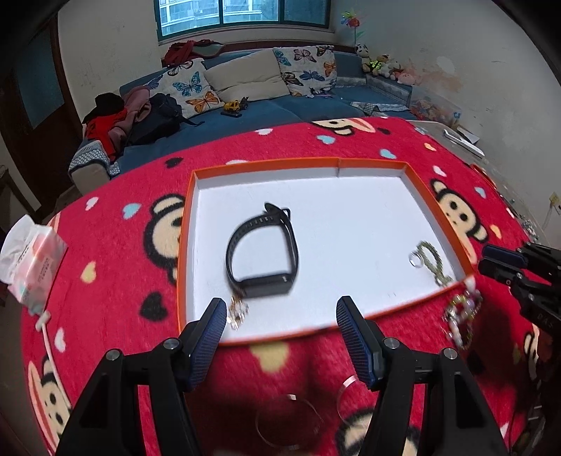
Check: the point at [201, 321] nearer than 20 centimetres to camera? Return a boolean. True
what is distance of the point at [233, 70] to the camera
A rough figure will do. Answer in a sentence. That's 117 centimetres.
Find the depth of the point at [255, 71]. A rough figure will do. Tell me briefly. 124 centimetres or so.
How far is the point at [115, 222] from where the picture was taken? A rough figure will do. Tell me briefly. 23 centimetres or so.
